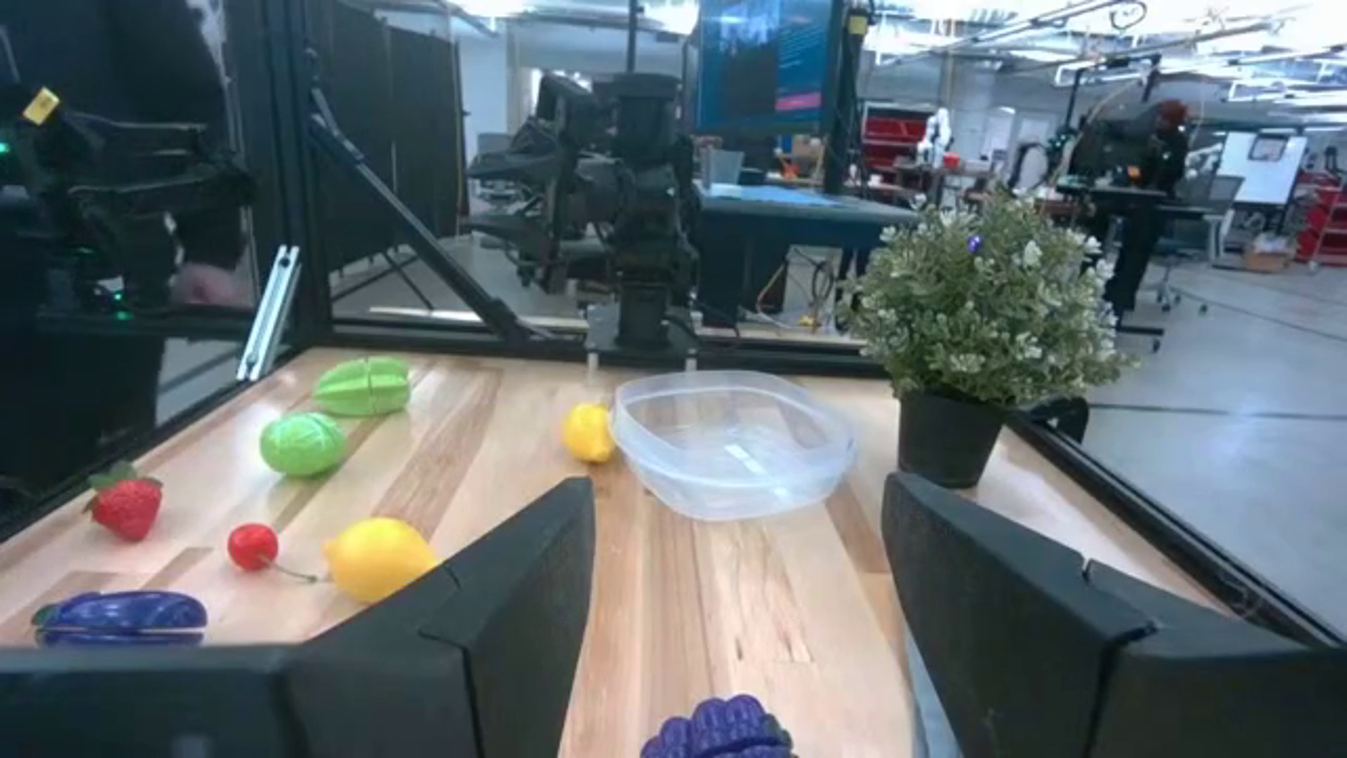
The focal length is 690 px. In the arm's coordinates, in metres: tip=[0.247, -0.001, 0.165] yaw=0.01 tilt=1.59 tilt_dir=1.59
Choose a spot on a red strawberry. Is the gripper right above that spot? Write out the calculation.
Red strawberry: pixel (123, 506)
Going straight down, the gripper lands: below the picture
Offset right in the picture: about -0.311 m
Offset up in the picture: about 0.245 m
Picture right, in the arm's axes = (cos(yaw), sin(yaw)) = (cos(0.01), sin(0.01)) = (1.000, 0.010)
Picture up, in the arm's axes = (-sin(yaw), cos(yaw)) = (-0.010, 1.000)
Move = offset right * picture right + offset up * picture up = -0.311 * (1.000, 0.010) + 0.245 * (-0.010, 1.000) = (-0.313, 0.242) m
Goal = tip + move = (0.247, -0.001) + (-0.313, 0.242) = (-0.066, 0.241) m
Length of the move = sqrt((-0.313)^2 + 0.242^2) = 0.396 m
Lined up (within 0.02 m)? 0.396 >= 0.02, so no
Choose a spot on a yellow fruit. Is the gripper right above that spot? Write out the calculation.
Yellow fruit: pixel (382, 556)
Going straight down, the gripper lands: below the picture
Offset right in the picture: about -0.142 m
Offset up in the picture: about 0.198 m
Picture right, in the arm's axes = (cos(yaw), sin(yaw)) = (cos(0.01), sin(0.01)) = (1.000, 0.010)
Picture up, in the arm's axes = (-sin(yaw), cos(yaw)) = (-0.010, 1.000)
Move = offset right * picture right + offset up * picture up = -0.142 * (1.000, 0.010) + 0.198 * (-0.010, 1.000) = (-0.144, 0.197) m
Goal = tip + move = (0.247, -0.001) + (-0.144, 0.197) = (0.103, 0.196) m
Length of the move = sqrt((-0.144)^2 + 0.197^2) = 0.244 m
Lined up (within 0.02 m)? 0.244 >= 0.02, so no
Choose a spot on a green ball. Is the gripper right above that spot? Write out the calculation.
Green ball: pixel (302, 439)
Going straight down, the gripper lands: below the picture
Offset right in the picture: about -0.246 m
Offset up in the picture: about 0.321 m
Picture right, in the arm's axes = (cos(yaw), sin(yaw)) = (cos(0.01), sin(0.01)) = (1.000, 0.010)
Picture up, in the arm's axes = (-sin(yaw), cos(yaw)) = (-0.010, 1.000)
Move = offset right * picture right + offset up * picture up = -0.246 * (1.000, 0.010) + 0.321 * (-0.010, 1.000) = (-0.249, 0.319) m
Goal = tip + move = (0.247, -0.001) + (-0.249, 0.319) = (-0.002, 0.318) m
Length of the move = sqrt((-0.249)^2 + 0.319^2) = 0.405 m
Lined up (within 0.02 m)? 0.405 >= 0.02, so no
